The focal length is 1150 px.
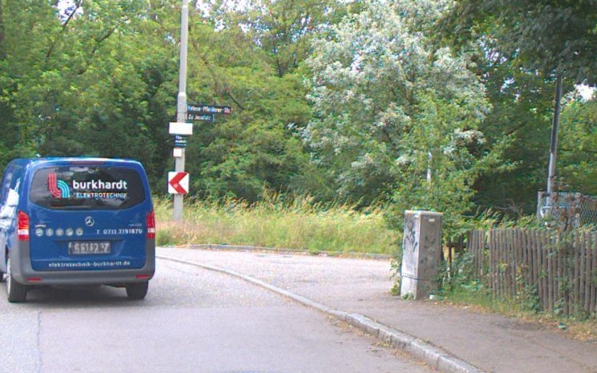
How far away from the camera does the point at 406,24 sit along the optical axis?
102 feet

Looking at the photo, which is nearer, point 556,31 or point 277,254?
point 556,31

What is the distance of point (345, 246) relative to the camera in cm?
2593

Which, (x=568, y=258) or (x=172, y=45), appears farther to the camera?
(x=172, y=45)

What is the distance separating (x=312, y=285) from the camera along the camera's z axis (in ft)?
55.2

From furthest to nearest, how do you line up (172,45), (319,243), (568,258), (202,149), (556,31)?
(172,45) > (202,149) > (319,243) > (568,258) > (556,31)

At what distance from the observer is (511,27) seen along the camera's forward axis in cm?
1415

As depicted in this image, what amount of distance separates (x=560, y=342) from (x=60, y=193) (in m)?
6.57

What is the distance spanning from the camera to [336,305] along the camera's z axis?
14160 mm

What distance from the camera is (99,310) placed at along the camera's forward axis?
14094 millimetres

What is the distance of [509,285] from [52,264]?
5.61 meters

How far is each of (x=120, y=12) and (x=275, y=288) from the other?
724 inches

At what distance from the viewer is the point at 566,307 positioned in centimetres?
1265

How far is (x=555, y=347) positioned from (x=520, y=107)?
25580 mm

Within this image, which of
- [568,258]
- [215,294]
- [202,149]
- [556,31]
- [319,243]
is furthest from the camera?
[202,149]

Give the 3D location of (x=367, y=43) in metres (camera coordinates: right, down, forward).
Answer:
(1.81, -3.55, 30.19)

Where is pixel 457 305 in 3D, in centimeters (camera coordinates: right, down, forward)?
(186, 133, 1347)

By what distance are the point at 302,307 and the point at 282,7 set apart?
3128 cm

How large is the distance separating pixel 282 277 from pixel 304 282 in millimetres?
1047

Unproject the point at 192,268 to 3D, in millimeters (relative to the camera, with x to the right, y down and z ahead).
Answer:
(-1852, 1363, 20026)

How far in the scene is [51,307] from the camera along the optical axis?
1441cm

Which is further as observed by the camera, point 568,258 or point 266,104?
point 266,104

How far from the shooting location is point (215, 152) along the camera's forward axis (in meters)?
38.8
